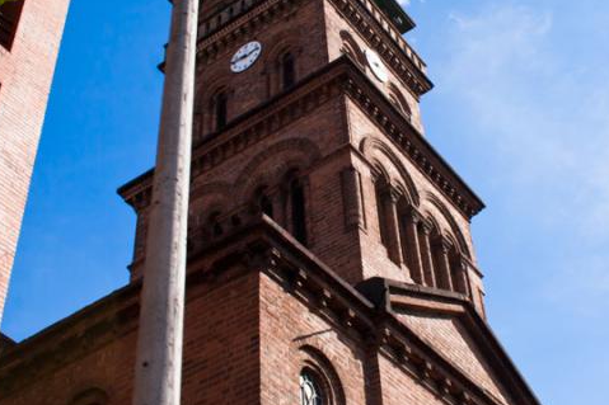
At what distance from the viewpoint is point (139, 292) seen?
51.2 ft

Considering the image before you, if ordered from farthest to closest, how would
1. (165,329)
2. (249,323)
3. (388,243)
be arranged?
(388,243)
(249,323)
(165,329)

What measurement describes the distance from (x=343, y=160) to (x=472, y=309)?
507 cm

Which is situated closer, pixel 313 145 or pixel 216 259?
pixel 216 259

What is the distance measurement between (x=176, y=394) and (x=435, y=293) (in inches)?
552

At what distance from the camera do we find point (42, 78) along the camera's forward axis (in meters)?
12.6

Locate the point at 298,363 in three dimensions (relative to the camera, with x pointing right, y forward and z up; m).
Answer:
(-0.09, 14.43, -2.48)

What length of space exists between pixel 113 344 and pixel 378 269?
7.32m

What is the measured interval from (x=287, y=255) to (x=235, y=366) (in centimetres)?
213

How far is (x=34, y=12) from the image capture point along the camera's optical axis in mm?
13121

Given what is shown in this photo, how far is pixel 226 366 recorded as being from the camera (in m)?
13.9

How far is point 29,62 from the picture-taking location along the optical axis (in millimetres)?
12538

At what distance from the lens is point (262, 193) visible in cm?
2489

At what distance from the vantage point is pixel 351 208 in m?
21.9

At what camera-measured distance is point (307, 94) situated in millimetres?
25282

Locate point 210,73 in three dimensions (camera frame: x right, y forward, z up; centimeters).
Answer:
(-310, 3114, 429)

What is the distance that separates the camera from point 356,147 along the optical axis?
2343 cm

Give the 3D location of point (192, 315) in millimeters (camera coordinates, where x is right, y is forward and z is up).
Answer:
(-1776, 15104, -1803)

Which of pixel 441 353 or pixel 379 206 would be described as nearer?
pixel 441 353

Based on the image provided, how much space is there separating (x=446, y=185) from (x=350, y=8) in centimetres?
686

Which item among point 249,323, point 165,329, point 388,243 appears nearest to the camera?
point 165,329

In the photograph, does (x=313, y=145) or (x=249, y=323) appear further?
(x=313, y=145)

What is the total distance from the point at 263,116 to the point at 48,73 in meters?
13.4
